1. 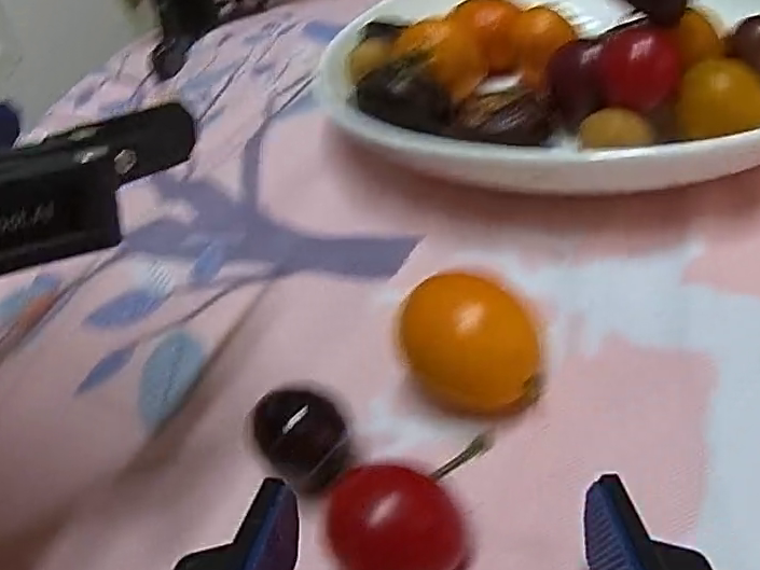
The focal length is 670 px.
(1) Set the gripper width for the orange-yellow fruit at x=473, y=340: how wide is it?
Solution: approx. 3.8 centimeters
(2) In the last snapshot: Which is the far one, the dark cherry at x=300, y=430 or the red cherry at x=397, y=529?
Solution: the dark cherry
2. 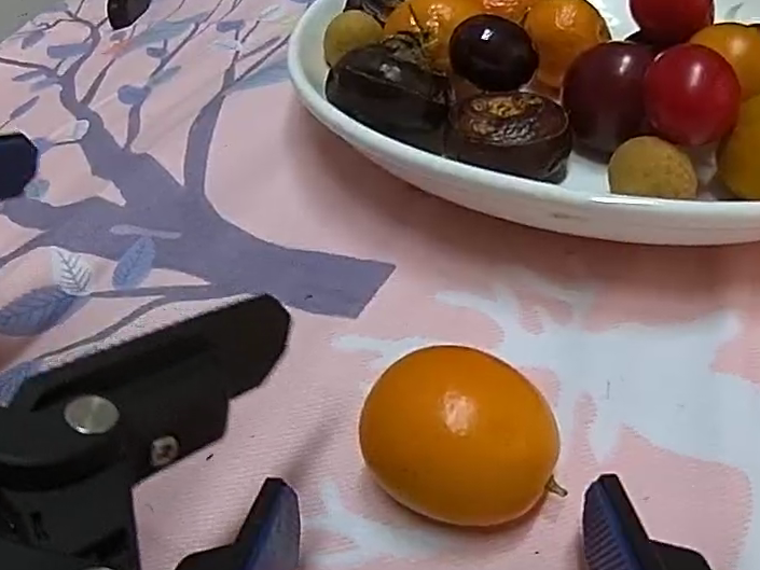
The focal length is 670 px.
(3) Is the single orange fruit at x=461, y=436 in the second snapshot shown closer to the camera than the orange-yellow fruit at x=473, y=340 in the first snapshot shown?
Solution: yes
